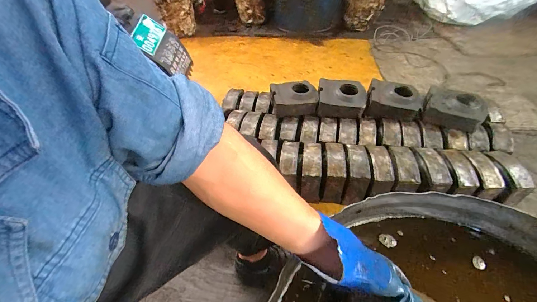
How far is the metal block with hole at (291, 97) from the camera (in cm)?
107.0
